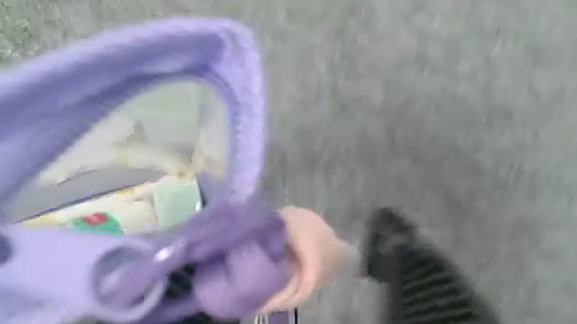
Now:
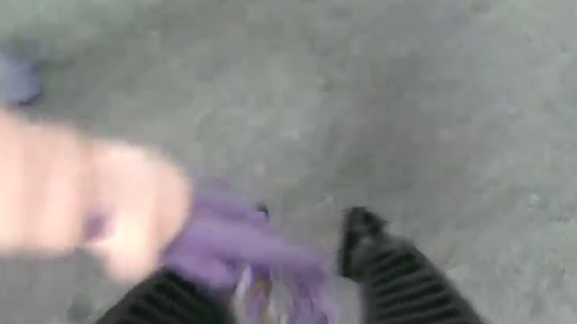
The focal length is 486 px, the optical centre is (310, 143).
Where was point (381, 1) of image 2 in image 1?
[509, 164]
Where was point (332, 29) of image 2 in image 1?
[464, 185]
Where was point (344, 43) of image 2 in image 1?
[474, 199]
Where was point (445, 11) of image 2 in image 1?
[567, 178]
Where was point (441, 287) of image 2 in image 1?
on the gripper
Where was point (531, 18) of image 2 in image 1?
out of view
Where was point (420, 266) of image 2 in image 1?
on the gripper
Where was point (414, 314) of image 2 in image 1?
on the gripper
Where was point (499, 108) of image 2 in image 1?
out of view
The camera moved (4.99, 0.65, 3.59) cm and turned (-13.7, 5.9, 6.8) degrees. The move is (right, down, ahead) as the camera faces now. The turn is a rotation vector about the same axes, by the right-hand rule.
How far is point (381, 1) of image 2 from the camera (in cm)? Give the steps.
Same point in image 1: (509, 164)
Lens distortion: small
Without the rotation = (509, 164) rotated by (13.7, -5.9, -6.8) degrees = (451, 27)
Disparity in x = 451 - 381 = 70 px
Pixels from centre = 451 - 310 = 141 px
Depth = (focal length * move right - pixels from centre * move ahead) / disparity = (486 * 4.99 - 141 * 3.59) / 70 = (2425.14 - 506.19) / 70 = 1918.95 / 70 = 27.4 cm
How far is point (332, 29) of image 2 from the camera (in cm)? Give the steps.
Same point in image 1: (464, 185)
Lens distortion: small
Without the rotation = (464, 185) rotated by (13.7, -5.9, -6.8) degrees = (409, 53)
Disparity in x = 409 - 332 = 77 px
Pixels from centre = 409 - 310 = 99 px
Depth = (focal length * move right - pixels from centre * move ahead) / disparity = (486 * 4.99 - 99 * 3.59) / 77 = (2425.14 - 355.41) / 77 = 2069.73 / 77 = 26.9 cm
